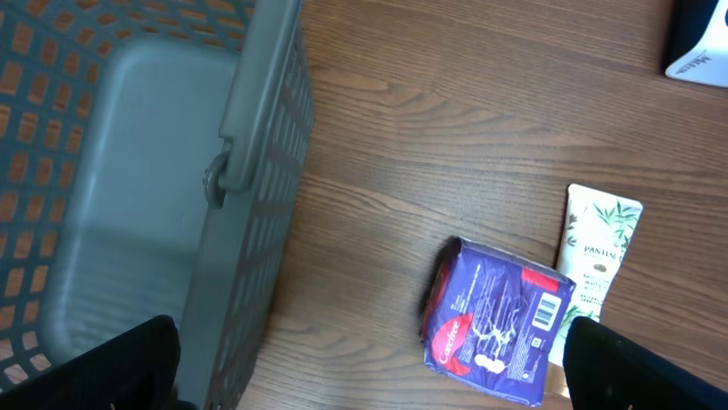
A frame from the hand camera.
The side-to-side move that centers the gripper on the purple pack at pixel <498, 301> is 13 cm right.
Measured sideways from the fingers, the position of the white tube at pixel <603, 214> is 25 cm right.
The gripper's remaining advance to be level with the purple pack at pixel <498, 301> is 20 cm.
Distance from the fingertips to the black barcode at pixel <549, 302>: 31 cm.
